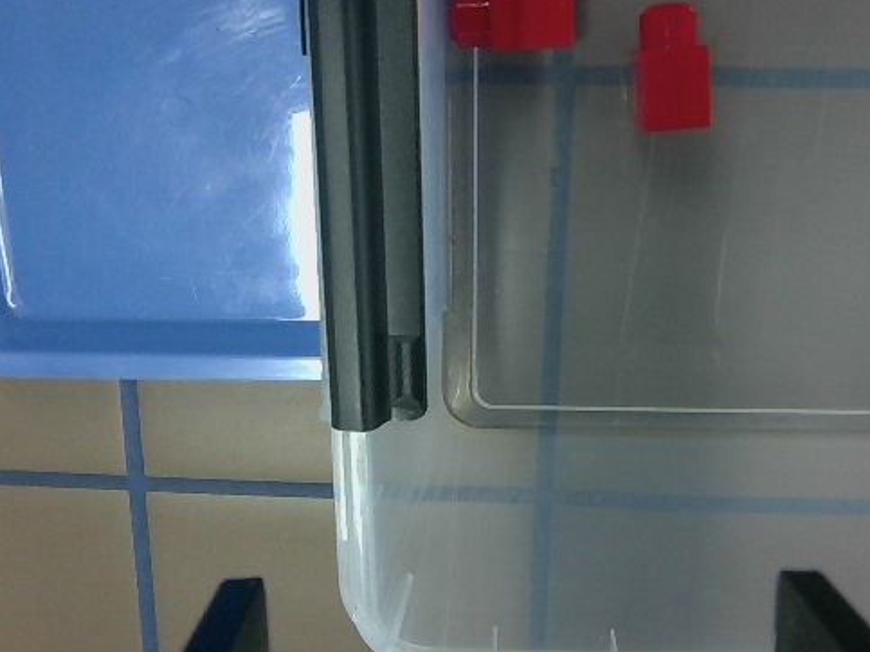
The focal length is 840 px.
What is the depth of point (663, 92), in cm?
37.7
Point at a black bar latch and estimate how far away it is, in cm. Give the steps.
Pixel: (364, 146)
Edges: (316, 145), (419, 142)
Size in the image = sqrt((419 - 316)^2 + (145 - 142)^2) = 103 px
Real size ≈ 3.2 cm
Distance = focal length * real size / size in the image = 840 * 3.2 / 103 = 26.1 cm
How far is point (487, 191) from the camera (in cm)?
43.2
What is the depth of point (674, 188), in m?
0.428
